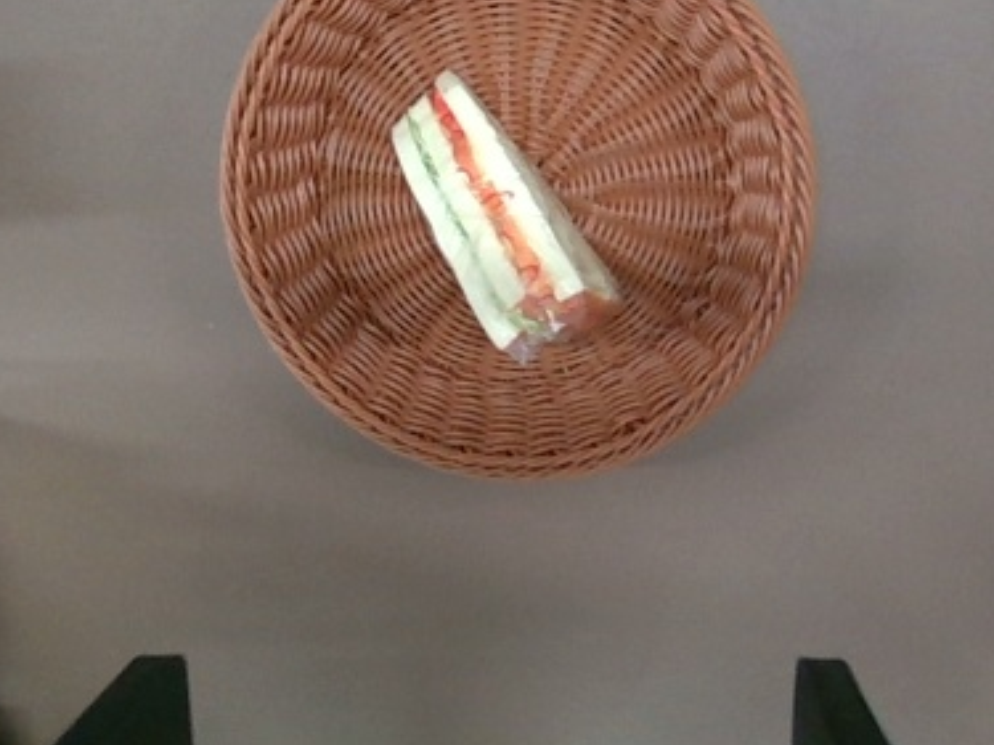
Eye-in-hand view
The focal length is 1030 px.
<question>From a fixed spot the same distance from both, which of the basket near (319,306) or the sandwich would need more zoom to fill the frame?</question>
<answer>the sandwich</answer>
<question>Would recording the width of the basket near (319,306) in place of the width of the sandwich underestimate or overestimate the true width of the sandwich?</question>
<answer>overestimate</answer>
